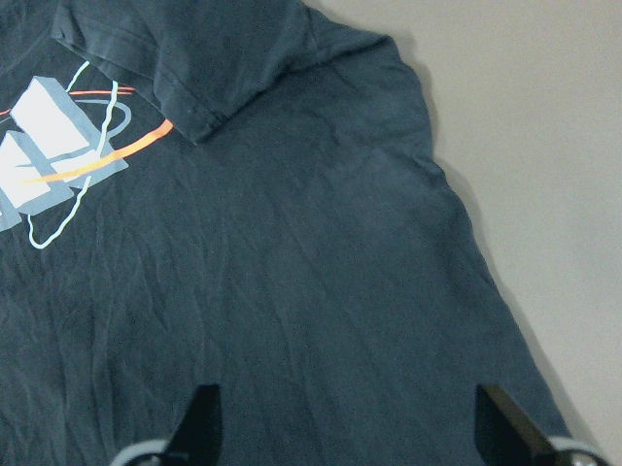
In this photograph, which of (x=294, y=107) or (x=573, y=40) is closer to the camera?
(x=573, y=40)

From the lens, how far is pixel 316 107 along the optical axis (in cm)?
30.4

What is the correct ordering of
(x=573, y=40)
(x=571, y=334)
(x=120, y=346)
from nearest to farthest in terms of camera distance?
1. (x=571, y=334)
2. (x=573, y=40)
3. (x=120, y=346)

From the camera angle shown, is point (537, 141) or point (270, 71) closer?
point (537, 141)

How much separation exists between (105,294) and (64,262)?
0.048m

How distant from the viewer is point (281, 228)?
0.289m

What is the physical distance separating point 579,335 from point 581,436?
4.8 cm

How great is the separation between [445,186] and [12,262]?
33.9 cm

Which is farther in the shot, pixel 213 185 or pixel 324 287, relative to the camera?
pixel 213 185

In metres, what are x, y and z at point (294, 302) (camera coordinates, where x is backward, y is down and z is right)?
(-0.275, 0.044, -0.011)

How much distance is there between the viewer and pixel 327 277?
0.273 m

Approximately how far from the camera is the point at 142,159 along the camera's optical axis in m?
0.337

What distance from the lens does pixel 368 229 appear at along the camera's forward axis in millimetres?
273

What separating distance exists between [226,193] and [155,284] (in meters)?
0.080

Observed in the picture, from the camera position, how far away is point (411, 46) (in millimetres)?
294

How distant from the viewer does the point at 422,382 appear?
0.244 metres

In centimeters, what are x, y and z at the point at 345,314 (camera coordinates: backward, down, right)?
(-26.5, 4.9, 2.0)

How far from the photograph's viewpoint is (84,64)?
38.0 cm

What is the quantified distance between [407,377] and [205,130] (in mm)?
210

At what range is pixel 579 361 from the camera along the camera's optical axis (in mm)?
224

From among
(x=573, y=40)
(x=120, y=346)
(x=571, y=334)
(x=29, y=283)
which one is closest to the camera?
(x=571, y=334)

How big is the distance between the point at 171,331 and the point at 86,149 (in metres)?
0.170

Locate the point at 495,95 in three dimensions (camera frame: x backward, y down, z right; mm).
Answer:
(-269, -82, 110)
